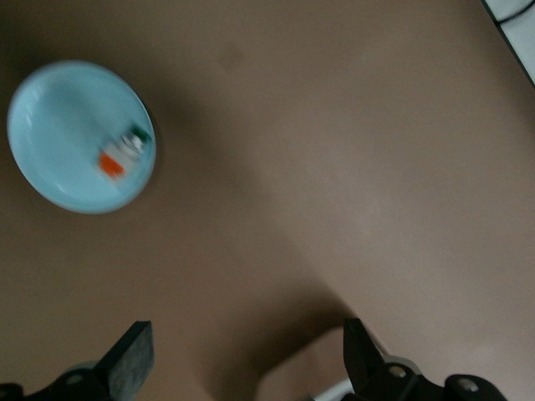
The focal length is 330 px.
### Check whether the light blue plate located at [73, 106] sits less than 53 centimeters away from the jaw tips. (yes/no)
Yes

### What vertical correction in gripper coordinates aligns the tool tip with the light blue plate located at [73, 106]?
Up 16.5 centimeters

